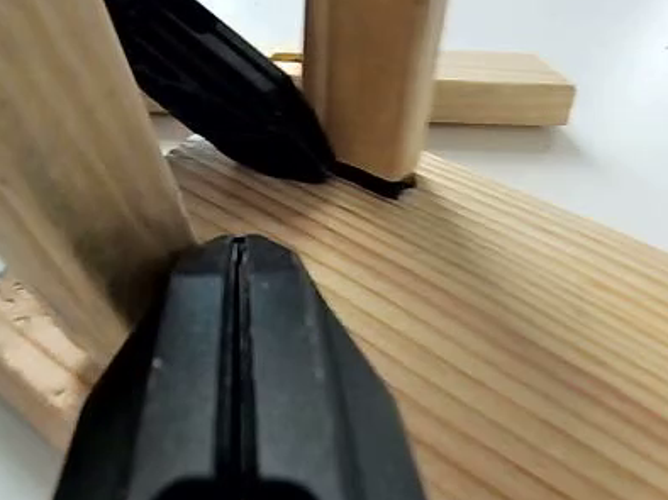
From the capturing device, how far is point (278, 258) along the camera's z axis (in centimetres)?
8.6

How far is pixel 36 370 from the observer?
0.353 ft

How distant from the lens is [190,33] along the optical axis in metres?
0.143

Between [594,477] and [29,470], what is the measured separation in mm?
122

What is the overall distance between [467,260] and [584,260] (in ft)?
0.113

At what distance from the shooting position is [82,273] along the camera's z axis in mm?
79

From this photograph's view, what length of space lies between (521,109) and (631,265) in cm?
9.3

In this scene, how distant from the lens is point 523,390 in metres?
0.127

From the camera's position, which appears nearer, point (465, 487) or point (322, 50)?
point (465, 487)

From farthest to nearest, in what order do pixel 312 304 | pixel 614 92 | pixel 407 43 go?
pixel 614 92 → pixel 407 43 → pixel 312 304

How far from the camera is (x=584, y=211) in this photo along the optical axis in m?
0.209

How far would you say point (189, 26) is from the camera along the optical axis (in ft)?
0.475

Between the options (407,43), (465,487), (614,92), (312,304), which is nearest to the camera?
(312,304)

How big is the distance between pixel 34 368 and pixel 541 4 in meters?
0.355

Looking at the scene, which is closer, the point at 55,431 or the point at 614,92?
the point at 55,431

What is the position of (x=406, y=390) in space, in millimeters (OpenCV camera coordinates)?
(15, 31, 119)

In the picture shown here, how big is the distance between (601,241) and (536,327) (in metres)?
0.044

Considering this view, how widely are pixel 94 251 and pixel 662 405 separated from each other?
0.416 feet

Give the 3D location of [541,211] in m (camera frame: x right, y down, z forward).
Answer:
(0.063, -0.012, 0.172)

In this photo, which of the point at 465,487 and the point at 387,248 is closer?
the point at 465,487

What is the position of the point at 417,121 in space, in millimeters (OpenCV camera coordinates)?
(24, -37, 152)

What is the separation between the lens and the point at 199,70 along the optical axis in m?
0.145

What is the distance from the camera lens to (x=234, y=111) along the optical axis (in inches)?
5.88
